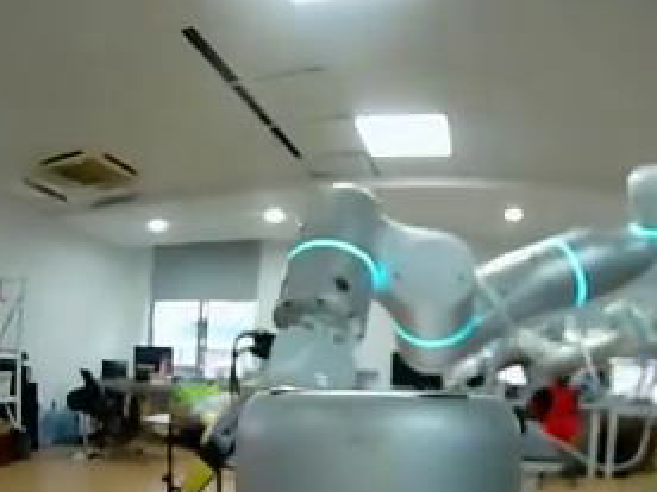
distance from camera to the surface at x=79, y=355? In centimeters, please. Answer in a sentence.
From where the picture was taken, the surface at x=79, y=355 is about 506.2 centimeters away.
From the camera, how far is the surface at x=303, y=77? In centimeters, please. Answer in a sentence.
The surface at x=303, y=77 lies at roughly 284.9 centimeters from the camera.
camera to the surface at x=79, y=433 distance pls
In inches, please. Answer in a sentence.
The camera is separated from the surface at x=79, y=433 by 189.2 inches.
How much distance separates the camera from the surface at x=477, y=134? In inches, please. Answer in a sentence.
The range from the camera to the surface at x=477, y=134 is 131.6 inches.
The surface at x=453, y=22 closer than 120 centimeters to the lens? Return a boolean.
False
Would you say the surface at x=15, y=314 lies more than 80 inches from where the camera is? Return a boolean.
True
